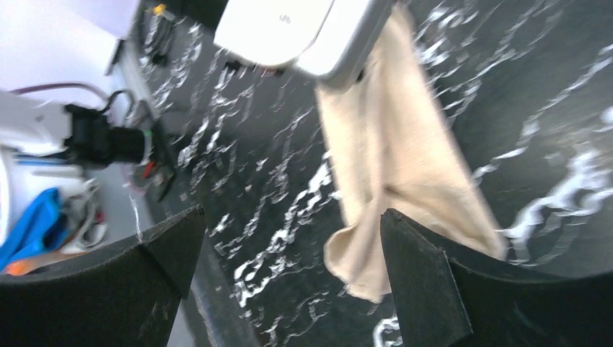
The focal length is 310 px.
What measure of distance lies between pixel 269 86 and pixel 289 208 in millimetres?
136

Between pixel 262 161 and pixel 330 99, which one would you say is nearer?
pixel 330 99

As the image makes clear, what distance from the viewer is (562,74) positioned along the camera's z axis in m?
0.18

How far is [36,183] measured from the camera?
0.69 meters

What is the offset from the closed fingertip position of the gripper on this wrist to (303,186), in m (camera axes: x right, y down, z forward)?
(0.004, -0.008, 0.157)

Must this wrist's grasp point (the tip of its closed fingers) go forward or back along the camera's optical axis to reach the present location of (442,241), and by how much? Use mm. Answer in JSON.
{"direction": "back", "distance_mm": 52}

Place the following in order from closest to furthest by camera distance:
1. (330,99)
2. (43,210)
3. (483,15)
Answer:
(483,15)
(330,99)
(43,210)

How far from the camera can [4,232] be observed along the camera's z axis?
64.8cm

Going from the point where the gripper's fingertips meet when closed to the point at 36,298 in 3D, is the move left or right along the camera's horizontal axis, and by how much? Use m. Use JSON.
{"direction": "left", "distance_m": 0.040}

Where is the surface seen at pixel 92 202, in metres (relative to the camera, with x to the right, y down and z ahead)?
(-0.480, 0.057, 0.695)

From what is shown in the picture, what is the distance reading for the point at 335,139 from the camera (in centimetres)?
26.1

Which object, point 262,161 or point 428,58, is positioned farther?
point 262,161

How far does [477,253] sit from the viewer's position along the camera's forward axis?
86mm

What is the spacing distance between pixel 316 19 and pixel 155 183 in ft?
1.65

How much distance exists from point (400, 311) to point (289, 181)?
0.698 feet

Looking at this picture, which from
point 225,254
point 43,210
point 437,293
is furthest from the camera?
point 43,210

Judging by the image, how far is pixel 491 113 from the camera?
7.93 inches

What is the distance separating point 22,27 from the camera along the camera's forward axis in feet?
1.83

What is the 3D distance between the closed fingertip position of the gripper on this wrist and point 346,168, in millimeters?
112

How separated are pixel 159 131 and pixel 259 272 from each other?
0.32 m

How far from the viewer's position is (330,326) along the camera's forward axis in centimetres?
27.7

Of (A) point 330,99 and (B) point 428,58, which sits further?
(A) point 330,99

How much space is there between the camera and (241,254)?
14.32 inches

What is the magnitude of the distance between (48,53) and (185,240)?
2.352 feet

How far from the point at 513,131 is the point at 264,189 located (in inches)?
9.17

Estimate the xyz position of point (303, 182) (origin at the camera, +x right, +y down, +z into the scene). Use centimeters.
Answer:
(-0.4, 0.6, 30.6)

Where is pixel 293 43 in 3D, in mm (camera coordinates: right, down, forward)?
(-4, -40, 92)
